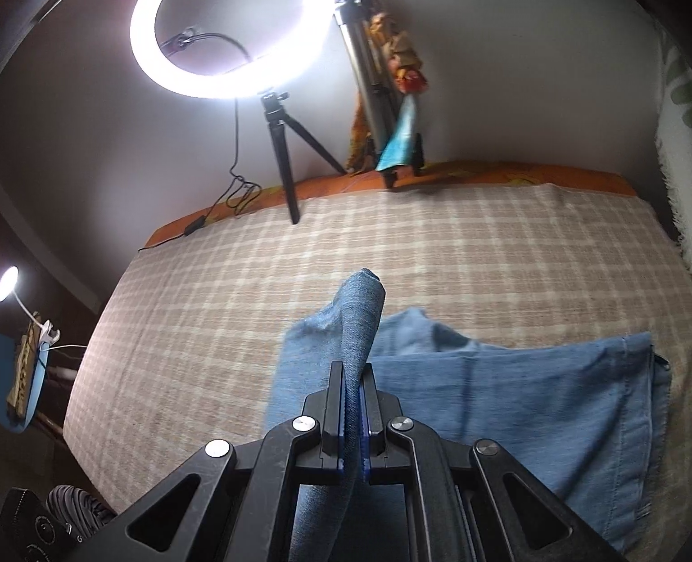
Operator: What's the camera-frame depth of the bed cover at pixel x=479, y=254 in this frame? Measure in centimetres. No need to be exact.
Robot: 29 centimeters
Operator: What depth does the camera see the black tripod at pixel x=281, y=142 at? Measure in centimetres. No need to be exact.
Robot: 37 centimeters
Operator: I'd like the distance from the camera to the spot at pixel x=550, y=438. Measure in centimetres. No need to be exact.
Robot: 13 centimeters
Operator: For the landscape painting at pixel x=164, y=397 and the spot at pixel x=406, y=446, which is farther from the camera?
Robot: not in frame
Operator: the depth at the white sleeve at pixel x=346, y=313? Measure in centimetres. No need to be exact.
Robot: not in the image
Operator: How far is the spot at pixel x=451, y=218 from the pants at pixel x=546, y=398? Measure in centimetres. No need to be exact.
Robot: 26 centimeters
